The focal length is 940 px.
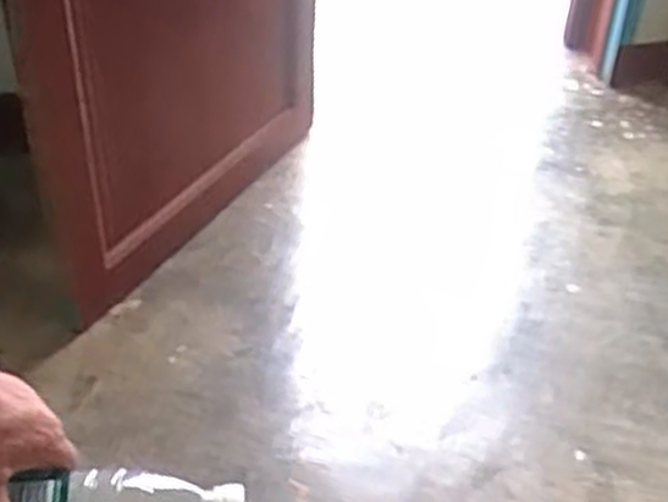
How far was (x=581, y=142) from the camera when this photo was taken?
2105 mm

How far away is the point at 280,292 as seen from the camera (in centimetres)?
171.9

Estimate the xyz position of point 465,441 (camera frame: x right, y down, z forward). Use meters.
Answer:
(0.206, 0.296, 1.480)

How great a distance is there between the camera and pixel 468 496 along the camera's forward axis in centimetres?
140.4

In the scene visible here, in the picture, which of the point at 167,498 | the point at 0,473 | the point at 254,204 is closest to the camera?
the point at 0,473

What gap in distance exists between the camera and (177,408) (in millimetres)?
1501

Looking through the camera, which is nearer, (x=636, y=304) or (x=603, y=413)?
(x=603, y=413)

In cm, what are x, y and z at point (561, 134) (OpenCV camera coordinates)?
(51.3, -26.3, 211.8)

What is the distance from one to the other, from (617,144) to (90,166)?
119.0 centimetres

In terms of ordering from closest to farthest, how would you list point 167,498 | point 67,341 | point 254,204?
point 167,498, point 67,341, point 254,204

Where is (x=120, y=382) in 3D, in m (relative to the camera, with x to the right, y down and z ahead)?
(-0.346, 0.213, 1.534)

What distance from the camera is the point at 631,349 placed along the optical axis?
5.373 feet

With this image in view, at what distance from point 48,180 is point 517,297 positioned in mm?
837

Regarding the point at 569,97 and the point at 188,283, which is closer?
the point at 188,283

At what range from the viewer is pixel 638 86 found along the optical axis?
222.6 centimetres

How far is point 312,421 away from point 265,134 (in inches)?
27.90

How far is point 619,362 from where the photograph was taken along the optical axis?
1.618 metres

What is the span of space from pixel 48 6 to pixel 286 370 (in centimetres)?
67.9

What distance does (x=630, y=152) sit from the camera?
6.851ft

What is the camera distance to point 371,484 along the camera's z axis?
4.623 feet

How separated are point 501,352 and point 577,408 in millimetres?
160

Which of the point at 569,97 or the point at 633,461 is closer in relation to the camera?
the point at 633,461

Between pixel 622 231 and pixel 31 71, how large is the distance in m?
1.144
